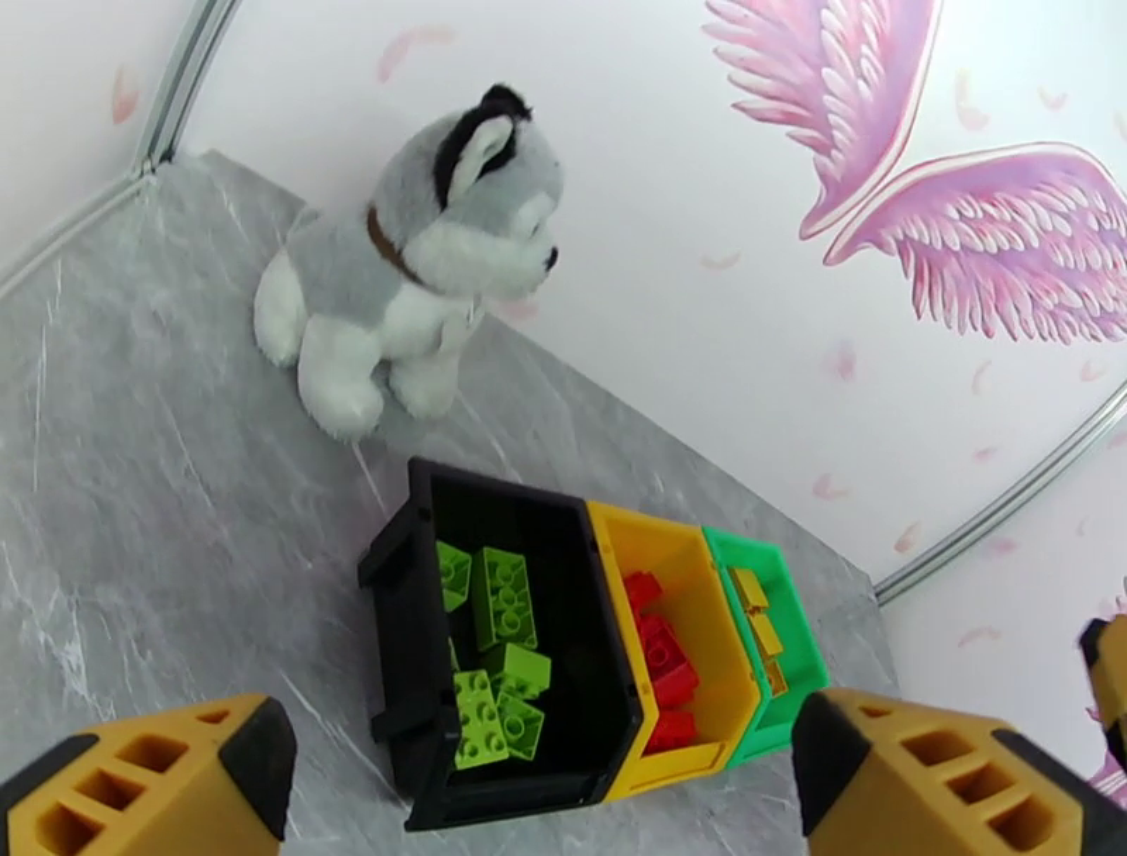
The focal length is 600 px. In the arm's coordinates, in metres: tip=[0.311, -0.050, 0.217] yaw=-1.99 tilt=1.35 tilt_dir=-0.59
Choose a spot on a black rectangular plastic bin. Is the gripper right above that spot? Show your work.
Black rectangular plastic bin: pixel (464, 510)
Going straight down, the gripper lands at: (269, 811)
Error right in the picture ≈ 0.058 m
Error up in the picture ≈ 0.178 m
Picture right, in the arm's axes = (cos(yaw), sin(yaw)) = (cos(-1.99), sin(-1.99)) = (-0.407, -0.913)
Picture up, in the arm's axes = (-sin(yaw), cos(yaw)) = (0.913, -0.407)
Move = error right × picture right + error up × picture up = 0.058 × (-0.407, -0.913) + 0.178 × (0.913, -0.407) = (0.139, -0.125) m
Target = tip + move = (0.311, -0.050) + (0.139, -0.125) = (0.450, -0.175) m
Distance to move = √(0.139² + (-0.125)²) = 0.187 m
Lined up (within 0.02 m)? 0.187 ≥ 0.02, so no
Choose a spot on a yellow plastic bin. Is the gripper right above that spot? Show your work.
Yellow plastic bin: pixel (636, 542)
Going straight down, the gripper lands at: (269, 811)
Error right in the picture ≈ 0.189 m
Error up in the picture ≈ 0.211 m
Picture right, in the arm's axes = (cos(yaw), sin(yaw)) = (cos(-1.99), sin(-1.99)) = (-0.407, -0.913)
Picture up, in the arm's axes = (-sin(yaw), cos(yaw)) = (0.913, -0.407)
Move = error right × picture right + error up × picture up = 0.189 × (-0.407, -0.913) + 0.211 × (0.913, -0.407) = (0.116, -0.258) m
Target = tip + move = (0.311, -0.050) + (0.116, -0.258) = (0.427, -0.308) m
Distance to move = √(0.116² + (-0.258)²) = 0.283 m
Lined up (within 0.02 m)? 0.283 ≥ 0.02, so no
